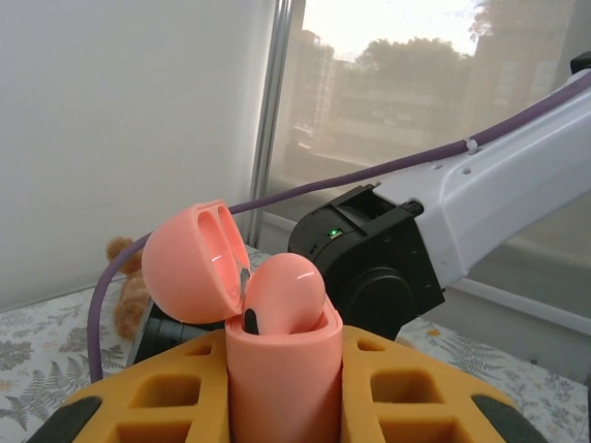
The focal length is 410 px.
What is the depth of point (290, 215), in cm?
104.4
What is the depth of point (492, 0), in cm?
73.6
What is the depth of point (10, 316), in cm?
58.2
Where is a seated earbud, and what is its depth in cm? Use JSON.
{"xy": [284, 299], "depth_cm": 7.0}
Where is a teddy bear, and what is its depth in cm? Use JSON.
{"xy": [134, 296], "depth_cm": 47.9}
